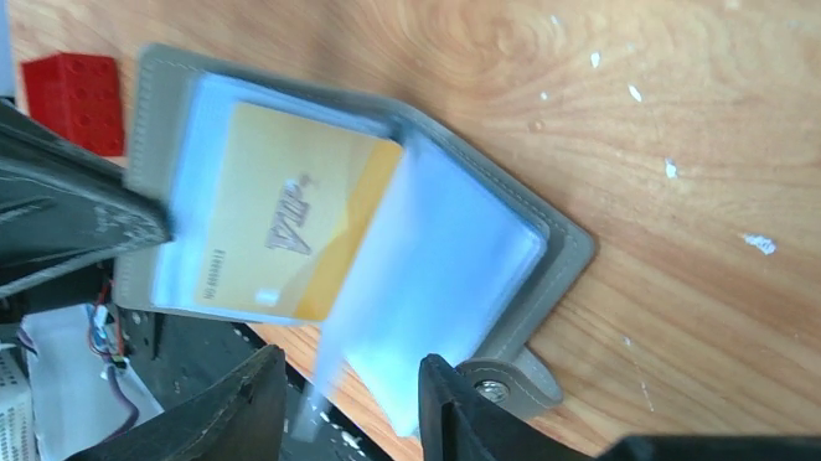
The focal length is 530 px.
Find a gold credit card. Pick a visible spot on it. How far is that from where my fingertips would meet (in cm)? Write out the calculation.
Where the fingertips would meet: pixel (350, 359), depth ≈ 14.9 cm
Gold credit card: pixel (305, 172), depth ≈ 16.6 cm
Forward = object depth − fingertip depth = 16.6 − 14.9 = 1.7 cm
Right of the fingertips ≈ -1.5 cm
Down from the fingertips ≈ -5.6 cm
Distance = √(forward² + right² + down²) = √(1.7² + (-1.5)² + (-5.6)²) = 6.0 cm
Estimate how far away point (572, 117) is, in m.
0.145
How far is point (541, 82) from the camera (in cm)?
14.9
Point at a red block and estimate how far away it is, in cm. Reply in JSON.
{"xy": [68, 79], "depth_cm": 32.7}
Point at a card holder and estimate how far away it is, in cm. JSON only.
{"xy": [506, 371], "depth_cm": 16.9}
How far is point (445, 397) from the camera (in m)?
0.106
